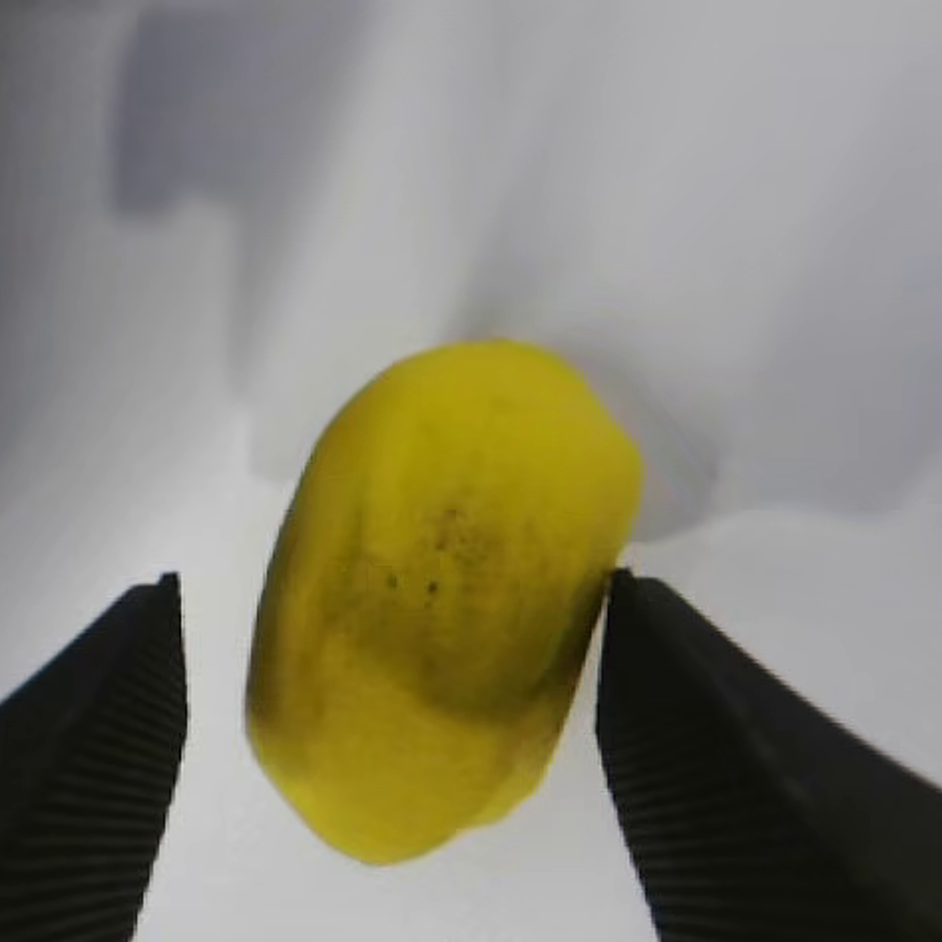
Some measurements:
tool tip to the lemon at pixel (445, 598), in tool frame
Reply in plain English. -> Relative to the gripper's fingertips, the lemon at pixel (445, 598) is positioned 0.7 cm to the right, 0.9 cm up and 0.3 cm back.
